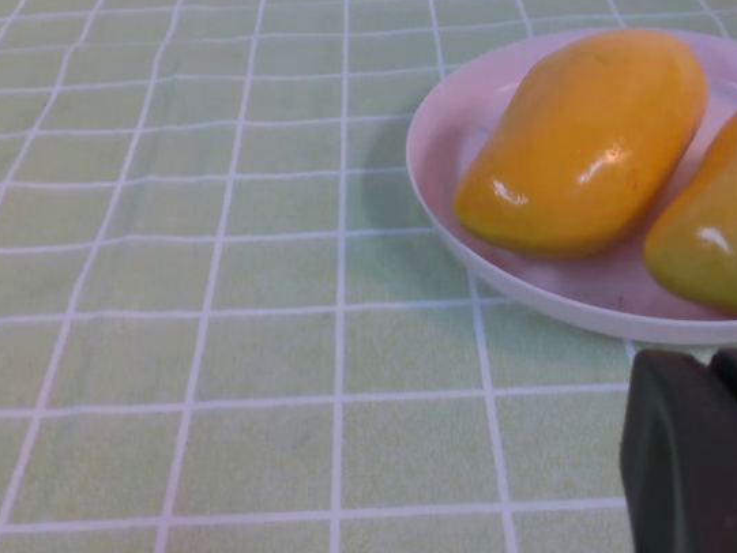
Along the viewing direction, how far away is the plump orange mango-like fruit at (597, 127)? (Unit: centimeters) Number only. 27.9
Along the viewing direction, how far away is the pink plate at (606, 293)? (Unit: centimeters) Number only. 29.1
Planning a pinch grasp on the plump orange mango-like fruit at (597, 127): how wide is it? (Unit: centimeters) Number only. 6.3
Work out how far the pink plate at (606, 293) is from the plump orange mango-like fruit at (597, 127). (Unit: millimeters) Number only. 59
